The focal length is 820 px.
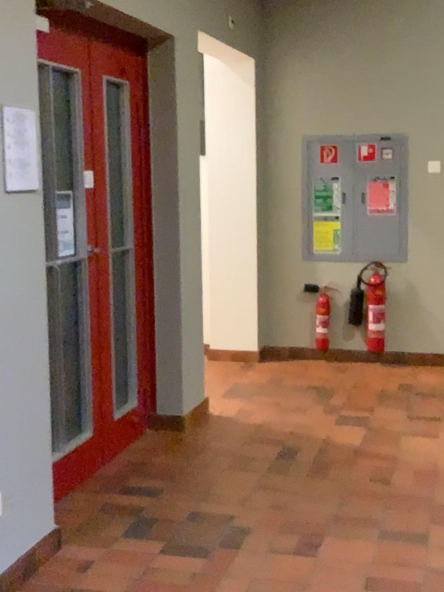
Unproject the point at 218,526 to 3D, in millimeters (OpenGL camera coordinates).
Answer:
(-11, -940, -3430)

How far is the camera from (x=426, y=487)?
376 cm

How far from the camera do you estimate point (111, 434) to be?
4287mm

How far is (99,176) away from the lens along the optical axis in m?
4.14

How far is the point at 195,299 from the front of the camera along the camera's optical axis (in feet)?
15.6

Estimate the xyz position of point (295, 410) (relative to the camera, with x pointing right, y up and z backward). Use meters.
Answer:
(0.45, -0.69, -4.98)

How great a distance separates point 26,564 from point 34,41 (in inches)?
77.7

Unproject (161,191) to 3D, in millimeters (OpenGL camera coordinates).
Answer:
(-334, 574, -4521)

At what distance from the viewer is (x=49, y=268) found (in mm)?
3742

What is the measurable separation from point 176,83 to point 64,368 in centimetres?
165

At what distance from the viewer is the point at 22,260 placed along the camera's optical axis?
120 inches

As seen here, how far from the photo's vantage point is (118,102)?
4.29 m

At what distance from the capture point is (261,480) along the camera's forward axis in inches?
154

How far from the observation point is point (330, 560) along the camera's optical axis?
3102 mm
